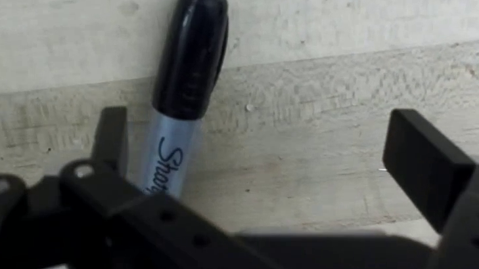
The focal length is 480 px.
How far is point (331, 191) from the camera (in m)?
0.233
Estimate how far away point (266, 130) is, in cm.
22.0
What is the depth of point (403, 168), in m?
0.150
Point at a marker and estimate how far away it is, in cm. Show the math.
Position in the image: (195, 42)
Edge pixels: (154, 85), (209, 99)
Span in the image = sqrt((209 - 154)^2 + (99 - 85)^2) = 57 px
Actual span: about 2.2 cm
Distance = focal length * actual span / span in the image = 480 * 2.2 / 57 = 18.5 cm
